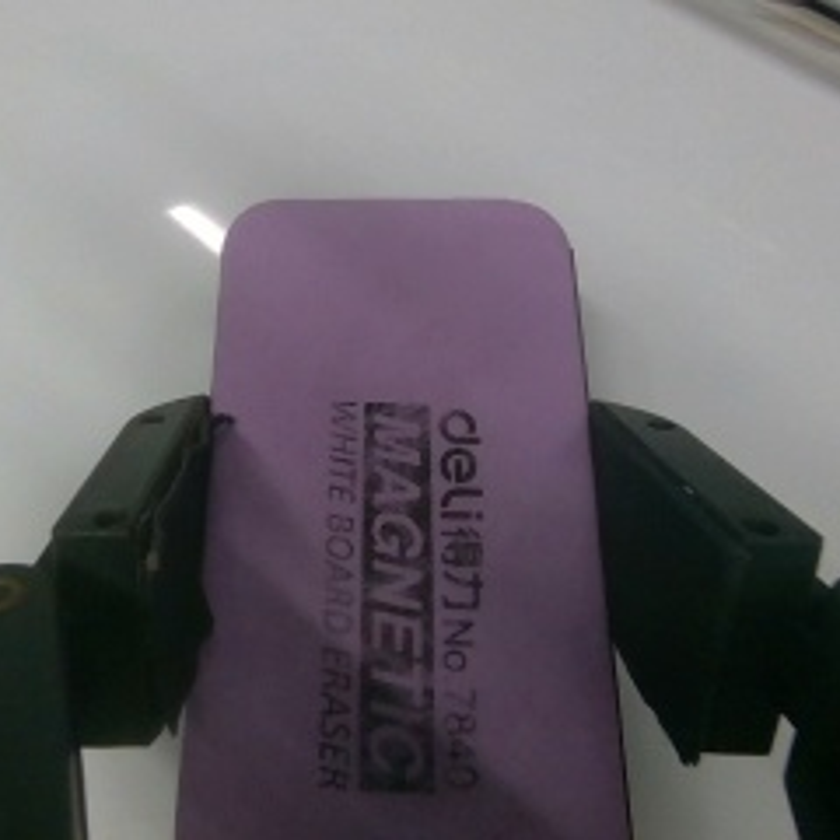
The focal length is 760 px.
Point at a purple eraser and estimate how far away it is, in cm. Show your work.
Location: (400, 708)
Endpoints: (211, 519), (593, 519)
Span in pixels = 593 - 211 = 382 px
Real span ≈ 4.3 cm
Depth = focal length × real span / span in pixels = 760 × 4.3 / 382 = 8.6 cm
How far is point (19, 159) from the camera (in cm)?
15.0
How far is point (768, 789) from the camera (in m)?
0.107
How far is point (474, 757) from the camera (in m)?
0.077
